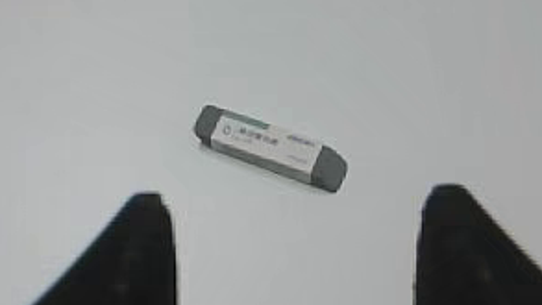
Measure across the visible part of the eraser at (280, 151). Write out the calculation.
Physical size ≈ 6.3 cm
Edge pixels: (197, 121), (345, 175)
Size in the image = √((345 - 197)² + (175 - 121)²) = 158 px
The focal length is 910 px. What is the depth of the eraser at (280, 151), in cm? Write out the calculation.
Distance from the camera = focal length · physical size / size in the image = 910 · 6.3 / 158 = 36.3 cm
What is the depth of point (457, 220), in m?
0.107
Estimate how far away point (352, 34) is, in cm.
39.9
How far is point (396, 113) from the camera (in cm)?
37.7
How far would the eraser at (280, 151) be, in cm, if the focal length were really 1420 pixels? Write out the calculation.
Distance from the camera = focal length · physical size / size in the image = 1420 · 6.3 / 158 = 56.6 cm
